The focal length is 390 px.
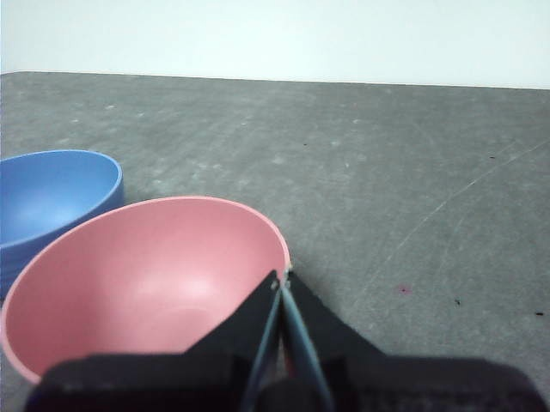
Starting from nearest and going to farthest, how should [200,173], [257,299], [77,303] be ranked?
[257,299]
[77,303]
[200,173]

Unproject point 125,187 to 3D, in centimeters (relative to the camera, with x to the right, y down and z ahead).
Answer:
(-17.6, -2.0, 43.9)

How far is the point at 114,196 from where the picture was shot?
11.33 inches

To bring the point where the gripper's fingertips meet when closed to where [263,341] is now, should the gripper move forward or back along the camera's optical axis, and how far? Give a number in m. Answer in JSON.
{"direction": "back", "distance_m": 0.036}

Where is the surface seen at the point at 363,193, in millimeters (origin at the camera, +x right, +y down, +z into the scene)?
(85, -12, 404)

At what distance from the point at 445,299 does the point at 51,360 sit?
24.5 cm

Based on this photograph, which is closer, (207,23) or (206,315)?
(206,315)

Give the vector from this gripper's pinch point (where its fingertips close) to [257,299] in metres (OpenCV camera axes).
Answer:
(-0.008, -0.004, -0.018)

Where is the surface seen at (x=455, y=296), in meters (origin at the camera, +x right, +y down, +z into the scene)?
(0.125, 0.066, 0.281)

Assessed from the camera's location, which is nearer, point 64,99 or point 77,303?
point 77,303

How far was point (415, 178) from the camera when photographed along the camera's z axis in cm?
42.5

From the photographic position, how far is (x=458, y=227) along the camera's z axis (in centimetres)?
34.8

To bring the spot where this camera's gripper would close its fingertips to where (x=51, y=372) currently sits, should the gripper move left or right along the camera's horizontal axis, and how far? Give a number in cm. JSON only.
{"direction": "left", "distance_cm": 3.4}

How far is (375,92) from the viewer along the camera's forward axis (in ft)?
2.257

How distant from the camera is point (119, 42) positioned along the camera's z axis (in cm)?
83.7

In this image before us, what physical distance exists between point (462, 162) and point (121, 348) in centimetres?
39.8

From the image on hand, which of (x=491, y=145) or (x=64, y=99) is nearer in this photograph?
(x=491, y=145)

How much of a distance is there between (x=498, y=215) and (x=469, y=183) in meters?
0.061

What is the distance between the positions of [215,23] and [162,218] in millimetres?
636

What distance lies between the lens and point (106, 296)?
23.1 centimetres

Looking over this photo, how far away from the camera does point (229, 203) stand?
23.5cm

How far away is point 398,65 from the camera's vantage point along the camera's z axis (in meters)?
0.714

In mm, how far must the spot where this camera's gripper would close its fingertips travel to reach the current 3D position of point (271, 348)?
20

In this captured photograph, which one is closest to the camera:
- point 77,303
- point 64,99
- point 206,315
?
point 77,303

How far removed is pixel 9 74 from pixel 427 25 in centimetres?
93.2

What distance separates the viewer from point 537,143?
48.1 centimetres

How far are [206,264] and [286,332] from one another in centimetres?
14.7
